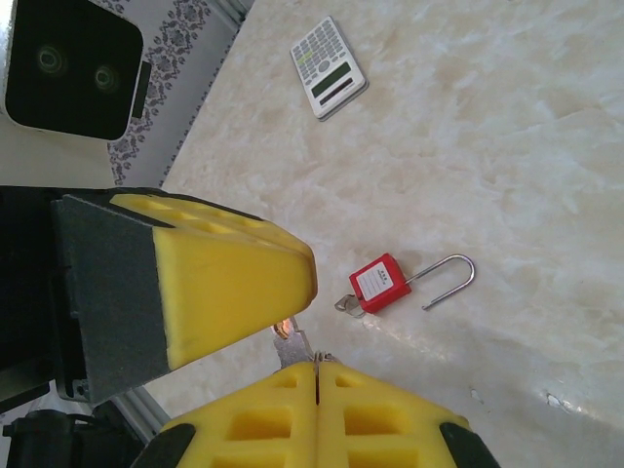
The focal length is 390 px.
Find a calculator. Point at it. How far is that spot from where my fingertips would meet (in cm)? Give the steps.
Where the fingertips would meet: at (314, 383), depth ≈ 9.3 cm
Calculator: at (330, 73), depth ≈ 51.2 cm
Ahead = object depth - fingertip depth = 51.2 - 9.3 = 41.9 cm
Right of the fingertips ≈ 2.3 cm
Down from the fingertips ≈ -25.5 cm
Straight-line distance = √(ahead² + right² + down²) = √(41.9² + 2.3² + (-25.5)²) = 49.1 cm
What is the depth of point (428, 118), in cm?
40.9
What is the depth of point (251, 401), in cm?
7.2
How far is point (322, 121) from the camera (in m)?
0.508
